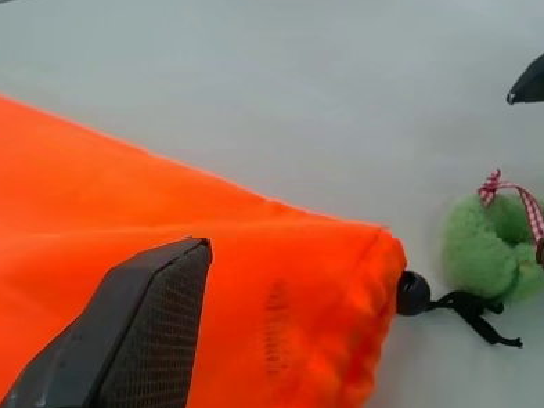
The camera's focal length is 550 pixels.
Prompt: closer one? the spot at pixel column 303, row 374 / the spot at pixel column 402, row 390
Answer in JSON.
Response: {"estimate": "spot at pixel column 303, row 374"}

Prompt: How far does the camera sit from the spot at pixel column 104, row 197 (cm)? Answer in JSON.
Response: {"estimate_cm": 17.5}

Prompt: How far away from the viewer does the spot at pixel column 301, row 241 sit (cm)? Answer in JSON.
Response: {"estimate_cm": 16.4}

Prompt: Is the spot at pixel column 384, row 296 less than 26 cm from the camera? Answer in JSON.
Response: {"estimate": true}

